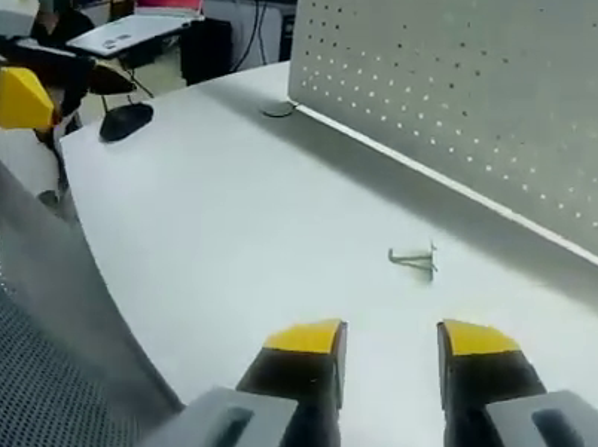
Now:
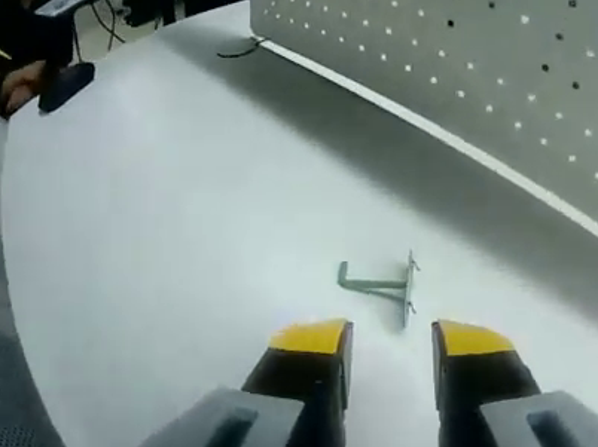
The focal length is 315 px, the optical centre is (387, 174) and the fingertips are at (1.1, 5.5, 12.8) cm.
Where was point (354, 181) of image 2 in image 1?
[387, 205]
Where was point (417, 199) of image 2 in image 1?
[431, 219]
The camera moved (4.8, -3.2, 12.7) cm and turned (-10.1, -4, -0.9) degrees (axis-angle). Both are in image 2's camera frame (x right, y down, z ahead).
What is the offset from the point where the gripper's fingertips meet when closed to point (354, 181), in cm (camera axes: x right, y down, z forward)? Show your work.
In image 1: (387, 205)
Lens distortion: small
With the camera's turn undone = (387, 205) rotated by (10.1, 4, 0.9) degrees = (409, 149)
Parallax in x = 409 − 354 = 55 px
Pixels from centre = 409 − 387 = 22 px
Depth = (focal length × move right − pixels from centre × move ahead) ÷ parallax = (315 × 4.8 − 22 × 12.7) ÷ 55 = (1512 − 279.4) ÷ 55 = 1232.6 ÷ 55 = 22.4 cm
Right of the camera = (x − centre x) × depth ÷ focal length = (354 − 387) × 22.4 ÷ 315 = -2.3 cm
Down from the camera = (y − centre y) × depth ÷ focal length = (181 − 174) × 22.4 ÷ 315 = 0.5 cm
Offset = (right, down, depth) − fingertips = (-2.3, 0.5, 22.4) − (1.1, 5.5, 12.8) = (-3.4, -5.0, 9.6) cm
Between the fingers? no
